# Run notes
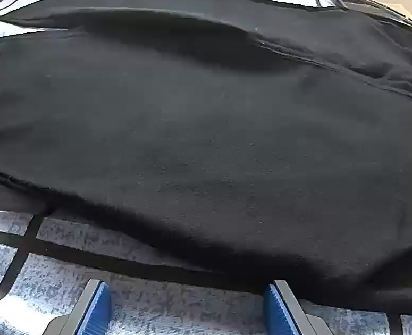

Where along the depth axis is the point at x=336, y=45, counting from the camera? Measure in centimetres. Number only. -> 27.3
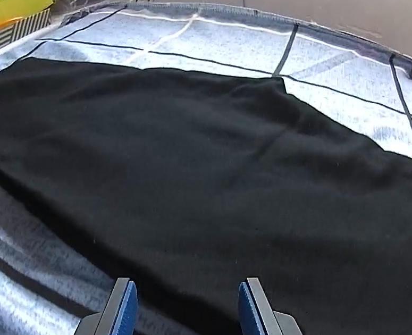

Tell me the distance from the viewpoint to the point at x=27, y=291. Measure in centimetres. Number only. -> 14.2
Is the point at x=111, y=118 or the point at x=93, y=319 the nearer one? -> point at x=93, y=319
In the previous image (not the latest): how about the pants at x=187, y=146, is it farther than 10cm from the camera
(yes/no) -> yes
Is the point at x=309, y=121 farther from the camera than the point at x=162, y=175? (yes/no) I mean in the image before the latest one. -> yes
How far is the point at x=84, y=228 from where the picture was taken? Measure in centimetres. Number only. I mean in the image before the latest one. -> 13.5
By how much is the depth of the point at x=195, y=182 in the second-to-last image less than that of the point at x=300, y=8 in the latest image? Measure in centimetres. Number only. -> 50.2
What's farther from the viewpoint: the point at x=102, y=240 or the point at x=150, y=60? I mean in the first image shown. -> point at x=150, y=60
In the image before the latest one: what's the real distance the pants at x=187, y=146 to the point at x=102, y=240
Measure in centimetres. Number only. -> 6.6
